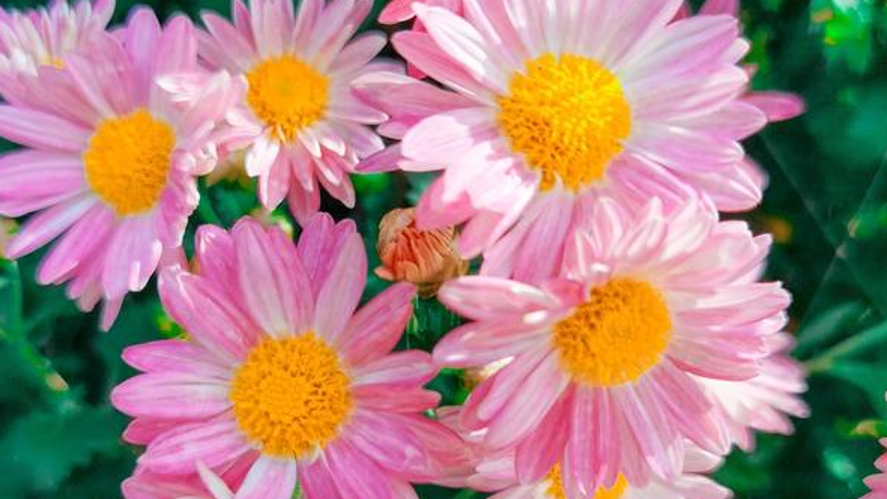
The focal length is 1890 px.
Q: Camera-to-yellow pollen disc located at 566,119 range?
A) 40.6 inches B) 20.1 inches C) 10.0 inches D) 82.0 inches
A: C)
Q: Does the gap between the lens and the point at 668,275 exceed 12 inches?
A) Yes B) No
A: B)
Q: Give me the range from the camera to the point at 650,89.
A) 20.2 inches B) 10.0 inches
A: B)
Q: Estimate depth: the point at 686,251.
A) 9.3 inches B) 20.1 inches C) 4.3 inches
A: A)
